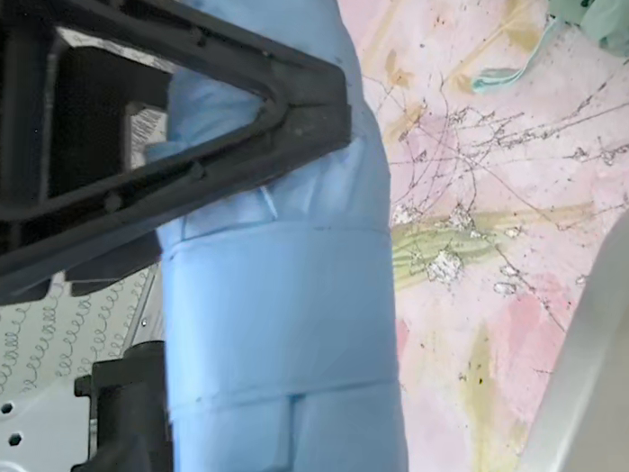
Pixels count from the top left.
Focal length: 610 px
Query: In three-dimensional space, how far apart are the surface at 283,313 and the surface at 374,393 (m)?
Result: 0.022 m
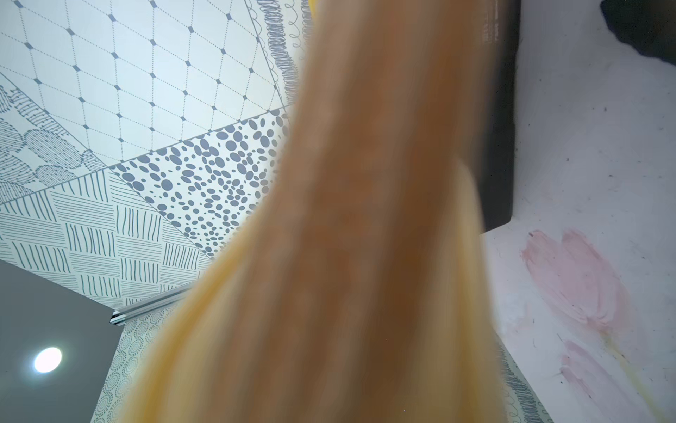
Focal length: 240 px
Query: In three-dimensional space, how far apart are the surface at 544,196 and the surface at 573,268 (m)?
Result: 0.078 m
